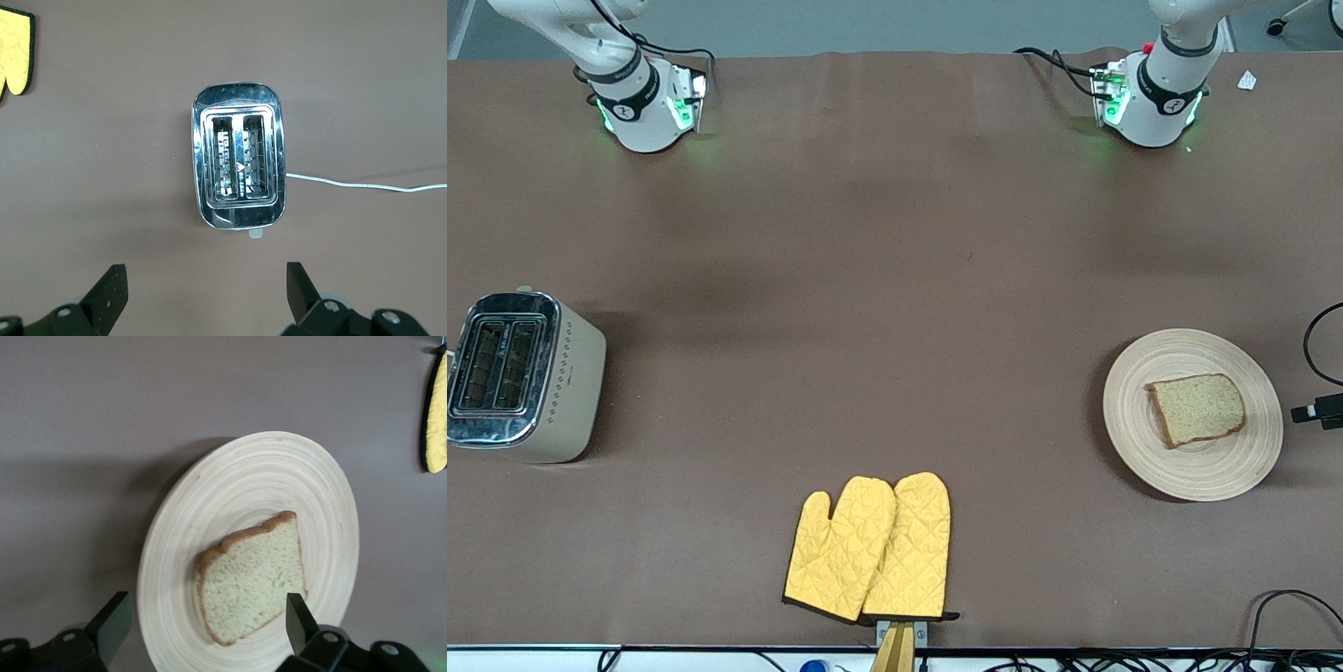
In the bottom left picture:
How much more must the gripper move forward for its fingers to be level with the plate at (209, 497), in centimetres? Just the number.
10.1

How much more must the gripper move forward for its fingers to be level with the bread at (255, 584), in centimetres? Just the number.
12.9

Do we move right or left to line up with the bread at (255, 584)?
right

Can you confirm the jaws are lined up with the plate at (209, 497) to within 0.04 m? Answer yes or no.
no

